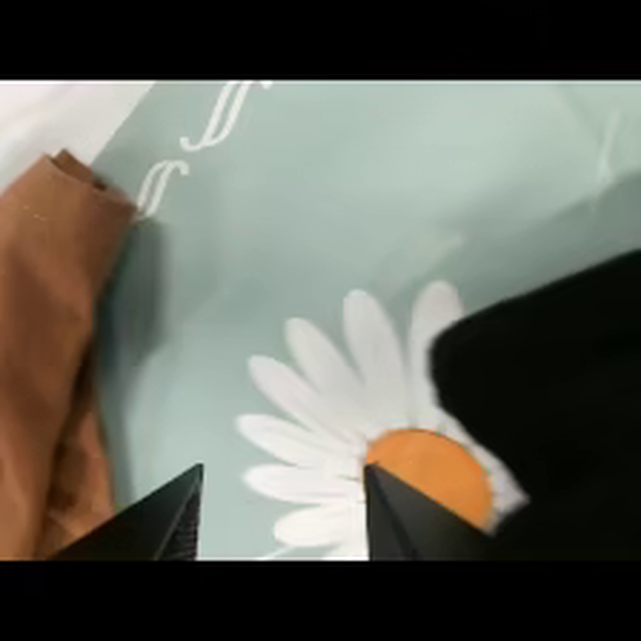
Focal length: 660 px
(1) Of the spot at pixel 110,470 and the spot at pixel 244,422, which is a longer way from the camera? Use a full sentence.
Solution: Checking the spot at pixel 110,470 against the spot at pixel 244,422, the farther from the camera turns out to be the spot at pixel 110,470.
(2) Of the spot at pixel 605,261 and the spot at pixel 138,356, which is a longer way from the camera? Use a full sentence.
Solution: Checking the spot at pixel 605,261 against the spot at pixel 138,356, the farther from the camera turns out to be the spot at pixel 138,356.
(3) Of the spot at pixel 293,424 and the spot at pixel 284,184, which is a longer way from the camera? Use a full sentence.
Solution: Checking the spot at pixel 293,424 against the spot at pixel 284,184, the farther from the camera turns out to be the spot at pixel 293,424.
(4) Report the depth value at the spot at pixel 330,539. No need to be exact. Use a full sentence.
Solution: From the viewpoint of this photo, the spot at pixel 330,539 is 0.23 m away.
